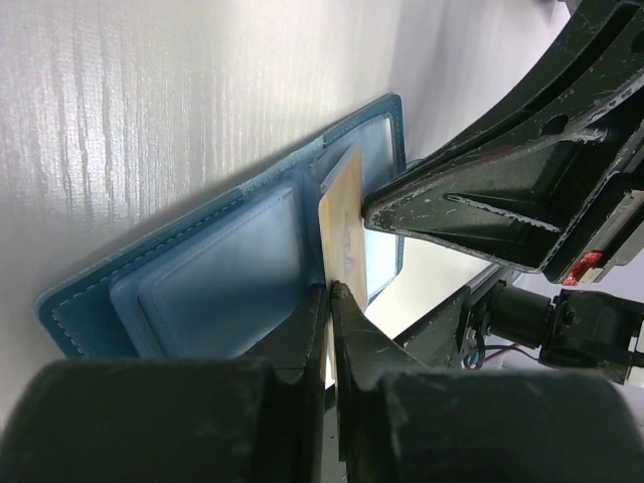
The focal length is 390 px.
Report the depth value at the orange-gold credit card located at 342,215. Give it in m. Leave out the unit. 0.15
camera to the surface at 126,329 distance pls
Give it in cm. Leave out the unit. 10
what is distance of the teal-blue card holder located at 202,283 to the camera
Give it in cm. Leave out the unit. 11
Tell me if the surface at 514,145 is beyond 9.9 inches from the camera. No
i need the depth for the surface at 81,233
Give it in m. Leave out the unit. 0.09
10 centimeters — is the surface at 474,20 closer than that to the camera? No
